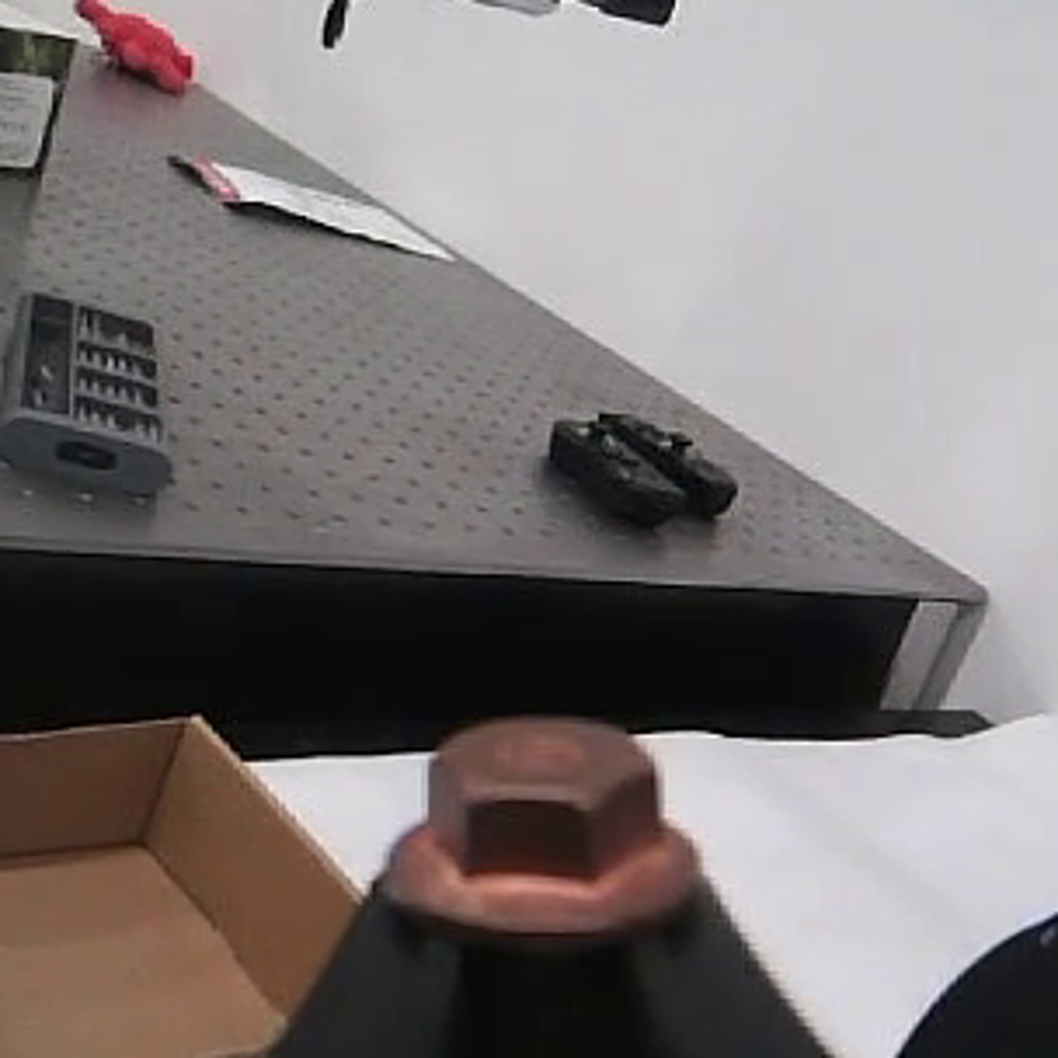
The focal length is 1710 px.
the depth move for the box near column 15, row 955 to reach the copper bolt near column 541, row 840, relative to the camera, is closer
In this photo, the way the box near column 15, row 955 must go, left or right, to reach the copper bolt near column 541, row 840 is right.
